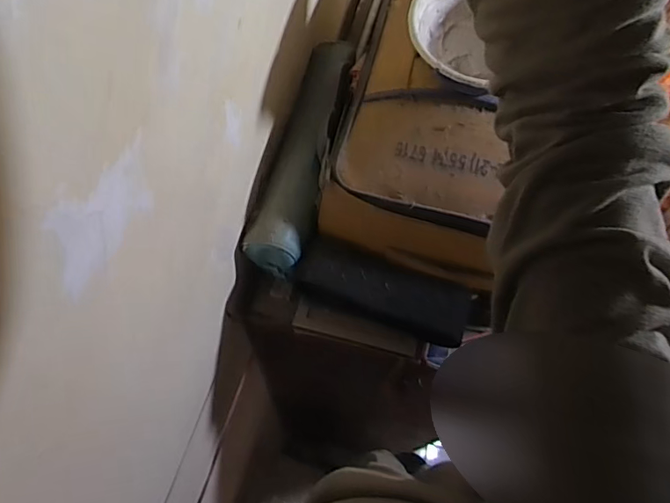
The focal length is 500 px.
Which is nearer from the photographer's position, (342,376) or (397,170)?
(397,170)

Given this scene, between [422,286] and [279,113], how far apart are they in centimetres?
34.9

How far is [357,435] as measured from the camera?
177.3 centimetres

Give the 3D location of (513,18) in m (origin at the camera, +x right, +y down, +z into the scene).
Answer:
(0.078, -0.102, 0.220)

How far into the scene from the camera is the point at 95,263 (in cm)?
39.9

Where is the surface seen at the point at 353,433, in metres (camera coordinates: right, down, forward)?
(0.064, 0.640, 1.774)

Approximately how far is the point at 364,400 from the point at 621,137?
1573 mm

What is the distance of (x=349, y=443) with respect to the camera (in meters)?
1.797

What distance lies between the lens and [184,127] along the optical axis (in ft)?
1.596

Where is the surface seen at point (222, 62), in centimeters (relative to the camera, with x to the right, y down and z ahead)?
(-11.8, -19.8, 52.9)

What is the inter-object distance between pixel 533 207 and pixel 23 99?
0.907ft

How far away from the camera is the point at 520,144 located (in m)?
0.247

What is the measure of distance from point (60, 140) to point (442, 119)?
1.640 feet

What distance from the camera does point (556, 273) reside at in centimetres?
22.5

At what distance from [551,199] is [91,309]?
35.5 cm

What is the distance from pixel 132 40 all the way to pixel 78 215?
13.2cm

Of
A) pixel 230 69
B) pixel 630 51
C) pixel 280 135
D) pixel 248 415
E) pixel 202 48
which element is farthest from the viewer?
pixel 248 415

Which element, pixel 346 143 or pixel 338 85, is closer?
pixel 346 143

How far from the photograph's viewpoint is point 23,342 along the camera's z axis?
336 millimetres

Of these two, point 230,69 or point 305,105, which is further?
point 305,105

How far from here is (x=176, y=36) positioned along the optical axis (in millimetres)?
419

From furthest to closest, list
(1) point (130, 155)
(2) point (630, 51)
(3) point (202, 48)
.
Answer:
(3) point (202, 48) > (1) point (130, 155) > (2) point (630, 51)

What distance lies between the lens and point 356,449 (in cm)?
178.9
